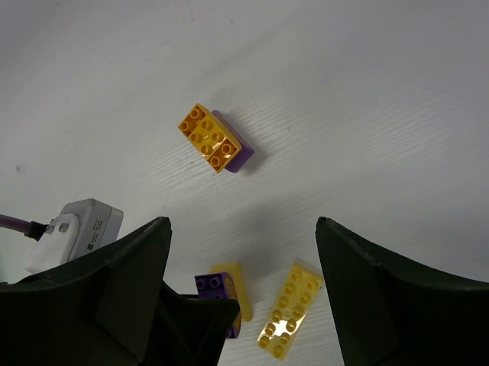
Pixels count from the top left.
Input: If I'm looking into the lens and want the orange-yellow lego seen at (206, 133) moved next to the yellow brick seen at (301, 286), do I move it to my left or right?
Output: left
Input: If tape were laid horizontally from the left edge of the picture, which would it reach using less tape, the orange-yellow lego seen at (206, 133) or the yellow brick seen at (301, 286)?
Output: the orange-yellow lego
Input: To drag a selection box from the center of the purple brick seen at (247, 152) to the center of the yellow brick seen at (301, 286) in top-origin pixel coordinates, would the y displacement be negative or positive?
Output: positive
